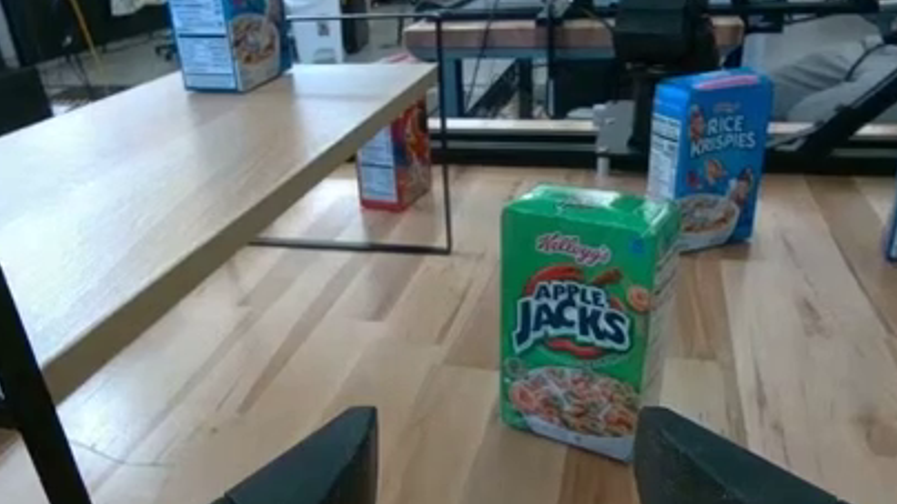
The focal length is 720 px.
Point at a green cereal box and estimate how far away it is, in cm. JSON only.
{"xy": [587, 240], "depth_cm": 30.7}
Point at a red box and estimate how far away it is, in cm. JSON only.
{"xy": [394, 156], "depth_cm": 64.0}
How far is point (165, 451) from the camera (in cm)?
38.0
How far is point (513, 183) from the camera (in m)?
0.71
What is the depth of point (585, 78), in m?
1.81
